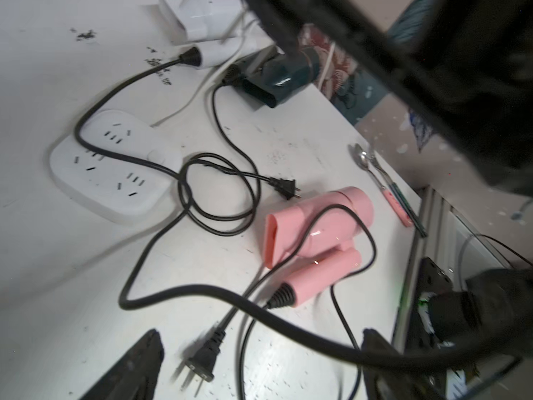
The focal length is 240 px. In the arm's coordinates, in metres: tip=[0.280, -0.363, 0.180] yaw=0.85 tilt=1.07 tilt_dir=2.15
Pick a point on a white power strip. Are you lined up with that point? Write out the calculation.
White power strip: at (118, 187)
Where the gripper would land if it went straight down: (181, 349)
Gap right in the image ≈ -0.083 m
Gap up in the image ≈ 0.123 m
Image right, in the arm's axes = (cos(yaw), sin(yaw)) = (cos(0.85), sin(0.85)) = (0.660, 0.751)
Image up, in the arm's axes = (-sin(yaw), cos(yaw)) = (-0.751, 0.660)
Move = gap right × image right + gap up × image up = -0.083 × (0.660, 0.751) + 0.123 × (-0.751, 0.660) = (-0.147, 0.019) m
Goal = tip + move = (0.280, -0.363) + (-0.147, 0.019) = (0.133, -0.344) m
Distance to move = √((-0.147)² + 0.019²) = 0.148 m
Lined up (within 0.02 m)? 0.148 ≥ 0.02, so no
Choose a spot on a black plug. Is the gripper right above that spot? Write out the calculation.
Black plug: at (283, 186)
Where the gripper would land if it went straight down: (181, 349)
Gap right in the image ≈ 0.110 m
Gap up in the image ≈ 0.190 m
Image right, in the arm's axes = (cos(yaw), sin(yaw)) = (cos(0.85), sin(0.85)) = (0.660, 0.751)
Image up, in the arm's axes = (-sin(yaw), cos(yaw)) = (-0.751, 0.660)
Move = gap right × image right + gap up × image up = 0.110 × (0.660, 0.751) + 0.190 × (-0.751, 0.660) = (-0.070, 0.208) m
Goal = tip + move = (0.280, -0.363) + (-0.070, 0.208) = (0.210, -0.155) m
Distance to move = √((-0.070)² + 0.208²) = 0.219 m
Lined up (within 0.02 m)? 0.219 ≥ 0.02, so no
